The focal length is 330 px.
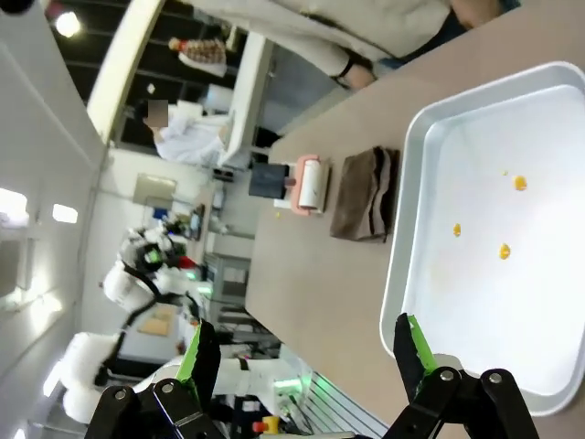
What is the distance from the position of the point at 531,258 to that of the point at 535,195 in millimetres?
68

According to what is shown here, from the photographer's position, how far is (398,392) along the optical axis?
0.423 m

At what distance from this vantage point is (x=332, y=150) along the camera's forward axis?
75.0 centimetres

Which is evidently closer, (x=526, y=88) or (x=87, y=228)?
(x=526, y=88)

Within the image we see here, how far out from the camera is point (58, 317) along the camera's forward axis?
382.2cm

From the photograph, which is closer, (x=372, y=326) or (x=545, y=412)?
(x=545, y=412)

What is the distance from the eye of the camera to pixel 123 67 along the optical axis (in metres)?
5.194

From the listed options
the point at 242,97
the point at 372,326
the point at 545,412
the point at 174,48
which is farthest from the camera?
the point at 174,48

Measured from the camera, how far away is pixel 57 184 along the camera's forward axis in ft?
10.907

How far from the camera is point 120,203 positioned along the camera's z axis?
17.688 ft

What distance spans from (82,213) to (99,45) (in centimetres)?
322.1

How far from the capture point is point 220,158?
2184 mm

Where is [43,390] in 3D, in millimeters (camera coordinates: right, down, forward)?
(-3176, 2086, 3021)

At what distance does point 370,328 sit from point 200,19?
7492 mm

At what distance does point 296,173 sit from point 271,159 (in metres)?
0.443

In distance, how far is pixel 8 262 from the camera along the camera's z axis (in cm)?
223.9

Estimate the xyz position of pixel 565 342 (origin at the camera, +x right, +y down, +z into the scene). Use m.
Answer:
(0.259, 0.110, 0.226)

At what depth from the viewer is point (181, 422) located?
0.079 meters

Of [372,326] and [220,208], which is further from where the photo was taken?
[220,208]

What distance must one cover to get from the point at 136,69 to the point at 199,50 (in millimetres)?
1705

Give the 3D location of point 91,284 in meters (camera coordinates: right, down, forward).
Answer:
(-3.486, 1.017, 5.026)

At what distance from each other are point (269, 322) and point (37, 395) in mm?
4006

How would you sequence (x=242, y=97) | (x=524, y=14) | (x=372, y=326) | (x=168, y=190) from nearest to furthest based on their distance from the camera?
(x=524, y=14), (x=372, y=326), (x=242, y=97), (x=168, y=190)
